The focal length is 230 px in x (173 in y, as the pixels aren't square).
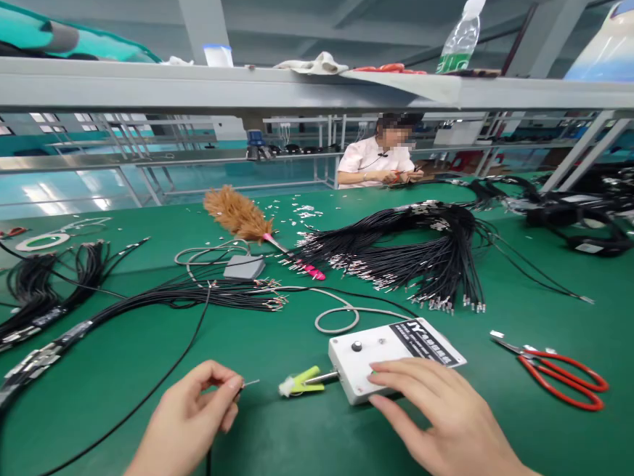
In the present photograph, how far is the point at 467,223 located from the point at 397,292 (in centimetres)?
35.3

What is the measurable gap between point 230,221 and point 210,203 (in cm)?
18.7

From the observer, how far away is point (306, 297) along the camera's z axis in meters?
0.46

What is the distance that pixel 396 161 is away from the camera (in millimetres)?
1377

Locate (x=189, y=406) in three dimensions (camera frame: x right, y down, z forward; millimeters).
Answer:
(-117, 206, 196)

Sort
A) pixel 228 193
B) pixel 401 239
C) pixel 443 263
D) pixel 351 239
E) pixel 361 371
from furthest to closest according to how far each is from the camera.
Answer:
pixel 228 193 > pixel 401 239 > pixel 351 239 > pixel 443 263 > pixel 361 371

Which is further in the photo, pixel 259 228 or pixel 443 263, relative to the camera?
pixel 259 228

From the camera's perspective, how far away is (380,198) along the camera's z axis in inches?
43.11

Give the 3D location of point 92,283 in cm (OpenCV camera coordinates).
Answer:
(-51.7, 13.8, 49.7)

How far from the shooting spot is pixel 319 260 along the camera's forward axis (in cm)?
56.3

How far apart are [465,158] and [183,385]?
513.4cm

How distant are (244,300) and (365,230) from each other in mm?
424

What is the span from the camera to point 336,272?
0.53 meters

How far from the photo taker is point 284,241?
687 mm

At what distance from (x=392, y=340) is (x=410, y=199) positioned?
3.183 ft

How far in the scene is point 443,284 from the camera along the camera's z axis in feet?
1.60

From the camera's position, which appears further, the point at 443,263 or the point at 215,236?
the point at 215,236

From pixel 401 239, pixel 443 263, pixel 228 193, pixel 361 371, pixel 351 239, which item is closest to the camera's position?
pixel 361 371

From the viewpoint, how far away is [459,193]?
1.18m

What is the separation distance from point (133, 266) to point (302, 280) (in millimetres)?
443

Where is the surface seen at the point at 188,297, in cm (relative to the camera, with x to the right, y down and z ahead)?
(-26.5, 16.2, 45.3)

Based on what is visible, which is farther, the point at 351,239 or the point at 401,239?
the point at 401,239

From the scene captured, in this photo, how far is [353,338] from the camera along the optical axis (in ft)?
1.06
